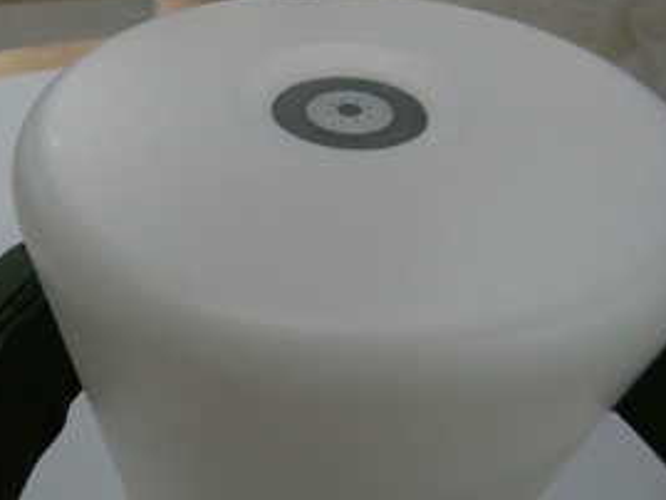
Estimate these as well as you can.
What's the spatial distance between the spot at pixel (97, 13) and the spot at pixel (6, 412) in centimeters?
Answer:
190.2
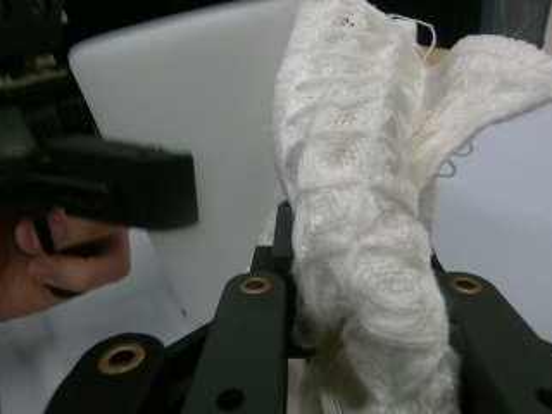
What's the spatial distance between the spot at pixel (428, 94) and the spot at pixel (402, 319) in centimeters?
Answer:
5.9
